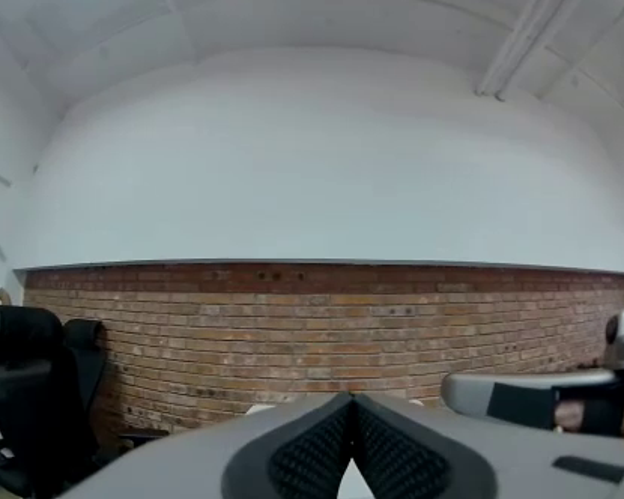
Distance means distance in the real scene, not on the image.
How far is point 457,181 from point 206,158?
1.345m

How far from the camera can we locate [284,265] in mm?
1130

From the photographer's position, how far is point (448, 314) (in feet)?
3.260

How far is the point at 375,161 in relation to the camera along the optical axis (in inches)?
43.65

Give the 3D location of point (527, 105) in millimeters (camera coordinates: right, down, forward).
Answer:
(1726, -1316, 1278)

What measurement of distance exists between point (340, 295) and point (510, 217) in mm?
1053

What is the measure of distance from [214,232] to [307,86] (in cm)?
105.4

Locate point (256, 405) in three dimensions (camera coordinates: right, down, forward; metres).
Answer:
(-0.288, 0.724, 0.928)

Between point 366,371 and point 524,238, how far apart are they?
114.6 cm

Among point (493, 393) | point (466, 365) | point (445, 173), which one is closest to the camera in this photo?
point (493, 393)

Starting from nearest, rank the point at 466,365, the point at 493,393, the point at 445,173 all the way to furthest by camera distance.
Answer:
the point at 493,393
the point at 466,365
the point at 445,173

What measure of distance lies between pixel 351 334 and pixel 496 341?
83.4 centimetres

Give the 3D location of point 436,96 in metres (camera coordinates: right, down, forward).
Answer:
(0.783, -1.056, 1.260)

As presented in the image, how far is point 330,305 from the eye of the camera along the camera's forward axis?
1053 mm

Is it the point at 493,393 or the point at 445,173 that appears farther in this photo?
the point at 445,173

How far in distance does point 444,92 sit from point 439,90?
3.4 cm

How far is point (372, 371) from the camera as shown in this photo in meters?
0.939

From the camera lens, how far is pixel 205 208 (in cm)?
109.5

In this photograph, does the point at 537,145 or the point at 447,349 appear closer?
the point at 447,349

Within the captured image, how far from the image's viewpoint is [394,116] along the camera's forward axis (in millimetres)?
1203

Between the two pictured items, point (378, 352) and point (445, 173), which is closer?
point (378, 352)

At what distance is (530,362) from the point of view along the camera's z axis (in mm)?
857

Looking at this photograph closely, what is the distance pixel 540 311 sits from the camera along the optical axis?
946 mm
